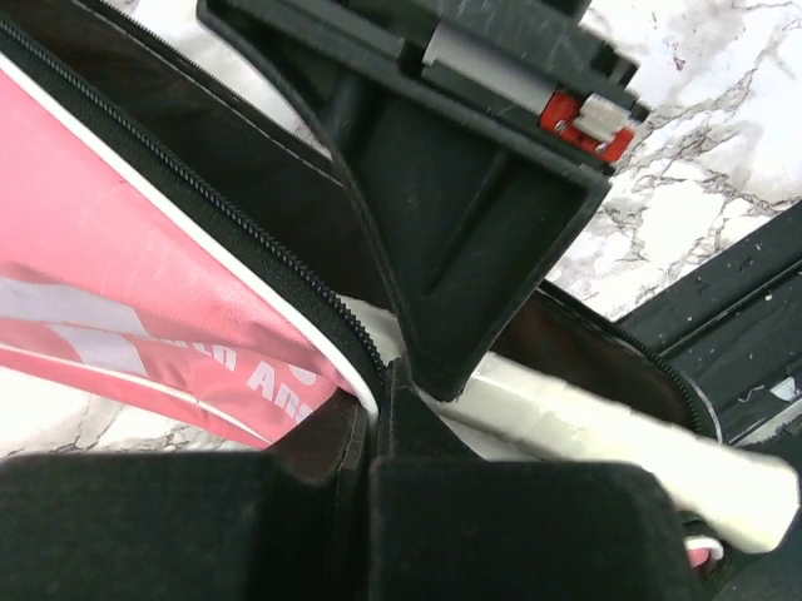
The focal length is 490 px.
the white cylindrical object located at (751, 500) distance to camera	14 cm
